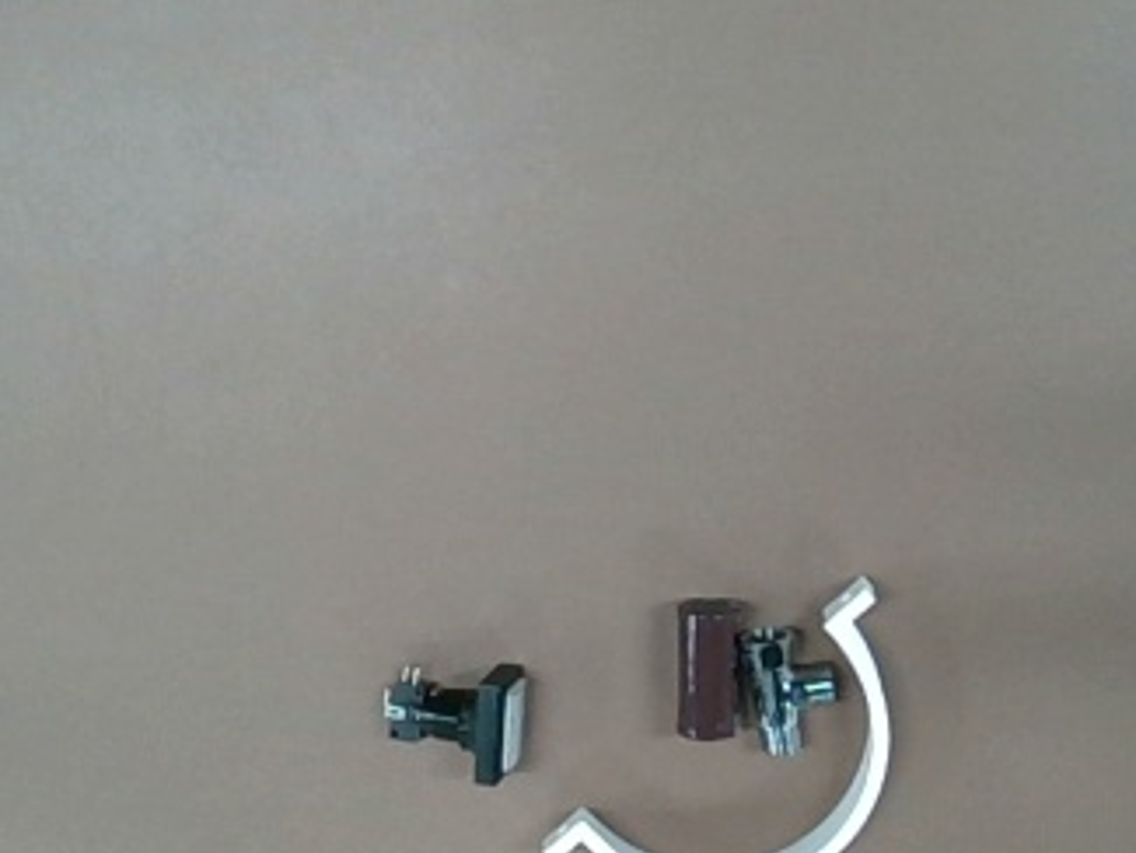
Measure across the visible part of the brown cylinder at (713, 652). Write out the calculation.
Actual size ≈ 6.5 cm
Endpoints: (713, 599), (713, 739)
Apparent size = 739 − 599 = 140 px
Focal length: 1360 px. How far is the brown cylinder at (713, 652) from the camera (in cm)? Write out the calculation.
Depth = focal length × actual size / apparent size = 1360 × 6.5 / 140 = 63.1 cm
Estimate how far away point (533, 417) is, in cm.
62.3
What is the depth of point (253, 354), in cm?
62.5
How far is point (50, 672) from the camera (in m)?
0.66
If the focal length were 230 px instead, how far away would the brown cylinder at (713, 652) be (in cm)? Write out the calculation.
Depth = focal length × actual size / apparent size = 230 × 6.5 / 140 = 10.7 cm
